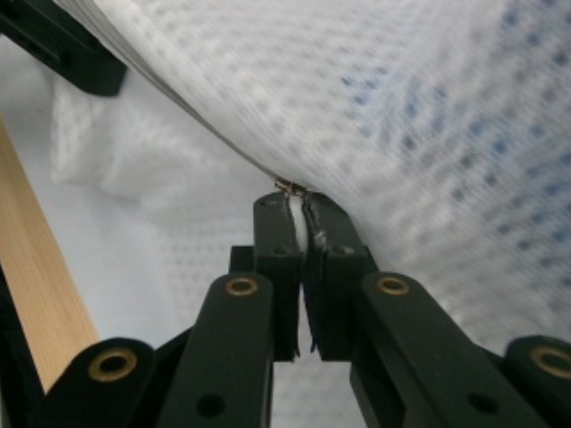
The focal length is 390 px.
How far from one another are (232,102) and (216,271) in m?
0.09

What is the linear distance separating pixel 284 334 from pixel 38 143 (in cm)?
22.6

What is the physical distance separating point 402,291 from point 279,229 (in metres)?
0.03

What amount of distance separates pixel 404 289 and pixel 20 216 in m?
0.25

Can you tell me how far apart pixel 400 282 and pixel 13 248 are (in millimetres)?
247

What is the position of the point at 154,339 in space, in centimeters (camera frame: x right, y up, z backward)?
(-5.7, -5.4, -16.6)

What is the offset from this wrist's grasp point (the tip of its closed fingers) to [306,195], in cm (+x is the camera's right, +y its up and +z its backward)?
(0.1, 1.2, -0.1)

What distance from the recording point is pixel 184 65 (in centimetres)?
11.4

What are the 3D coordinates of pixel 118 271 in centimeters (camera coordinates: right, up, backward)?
(-8.0, -2.8, -18.3)

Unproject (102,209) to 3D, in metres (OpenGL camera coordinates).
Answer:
(-0.096, 0.002, -0.199)

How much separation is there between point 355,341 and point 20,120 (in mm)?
266

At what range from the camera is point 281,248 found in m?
0.08

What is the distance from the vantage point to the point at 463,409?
4.6 cm

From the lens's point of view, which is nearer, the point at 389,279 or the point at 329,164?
the point at 389,279

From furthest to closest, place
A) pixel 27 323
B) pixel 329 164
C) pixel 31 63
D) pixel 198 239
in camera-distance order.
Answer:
pixel 31 63 → pixel 27 323 → pixel 198 239 → pixel 329 164

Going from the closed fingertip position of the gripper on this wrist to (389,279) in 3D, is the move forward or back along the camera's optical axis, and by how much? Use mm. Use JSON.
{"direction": "back", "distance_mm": 39}

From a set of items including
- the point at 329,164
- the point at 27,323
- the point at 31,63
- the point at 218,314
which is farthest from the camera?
the point at 31,63

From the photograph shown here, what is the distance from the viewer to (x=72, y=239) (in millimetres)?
198

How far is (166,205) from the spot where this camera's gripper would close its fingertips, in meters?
0.09

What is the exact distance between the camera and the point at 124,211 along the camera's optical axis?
19.5cm

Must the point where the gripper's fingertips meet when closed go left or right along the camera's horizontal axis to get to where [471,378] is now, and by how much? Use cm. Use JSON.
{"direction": "right", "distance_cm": 1.9}

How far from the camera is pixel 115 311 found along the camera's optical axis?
0.578 ft

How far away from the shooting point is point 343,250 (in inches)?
3.11

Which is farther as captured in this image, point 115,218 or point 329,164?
point 115,218

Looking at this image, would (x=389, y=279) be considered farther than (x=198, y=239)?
No

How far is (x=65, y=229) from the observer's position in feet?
0.66

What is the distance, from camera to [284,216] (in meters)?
0.10
